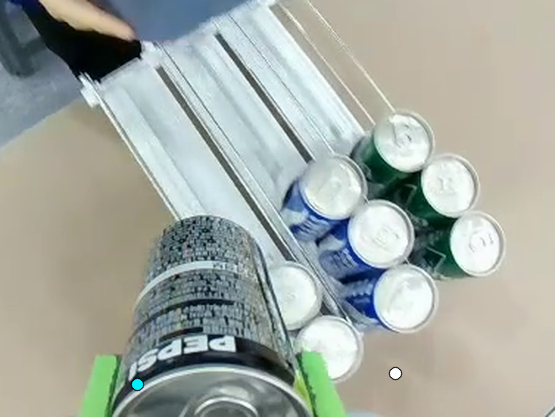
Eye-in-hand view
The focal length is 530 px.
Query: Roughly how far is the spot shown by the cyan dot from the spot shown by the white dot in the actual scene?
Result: The spot shown by the cyan dot and the spot shown by the white dot are 46.8 cm apart.
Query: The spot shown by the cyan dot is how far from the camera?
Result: The spot shown by the cyan dot is at a depth of 10.6 cm.
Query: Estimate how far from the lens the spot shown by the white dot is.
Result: From the viewpoint of this photo, the spot shown by the white dot is 52.8 cm away.
